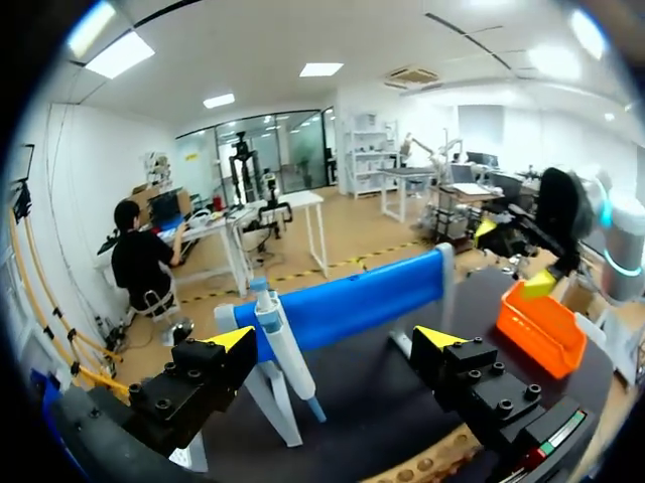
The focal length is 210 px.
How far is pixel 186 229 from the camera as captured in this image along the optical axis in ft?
4.687

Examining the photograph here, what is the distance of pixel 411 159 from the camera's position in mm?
4722

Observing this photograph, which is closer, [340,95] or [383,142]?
[340,95]

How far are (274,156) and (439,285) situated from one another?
5.594 meters

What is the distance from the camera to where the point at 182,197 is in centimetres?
260.6

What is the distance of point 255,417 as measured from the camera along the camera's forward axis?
0.968 ft

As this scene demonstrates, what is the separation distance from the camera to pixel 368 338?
0.461 metres

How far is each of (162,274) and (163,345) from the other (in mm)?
689

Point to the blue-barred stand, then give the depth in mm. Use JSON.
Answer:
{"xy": [354, 301], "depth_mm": 227}

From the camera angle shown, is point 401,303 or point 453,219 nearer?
point 401,303

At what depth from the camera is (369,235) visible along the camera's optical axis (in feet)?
9.084

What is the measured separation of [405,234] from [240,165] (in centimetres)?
245.2

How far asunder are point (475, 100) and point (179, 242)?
20.215ft

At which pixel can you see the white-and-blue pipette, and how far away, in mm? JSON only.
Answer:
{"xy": [282, 347], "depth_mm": 176}

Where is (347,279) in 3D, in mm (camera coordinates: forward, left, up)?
(231, -15, -30)

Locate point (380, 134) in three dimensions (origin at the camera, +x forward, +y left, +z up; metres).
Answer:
(4.266, -1.081, 2.680)

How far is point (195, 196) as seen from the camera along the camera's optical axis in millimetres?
3407

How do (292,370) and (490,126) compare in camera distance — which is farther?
(490,126)

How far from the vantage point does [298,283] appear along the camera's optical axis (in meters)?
1.976
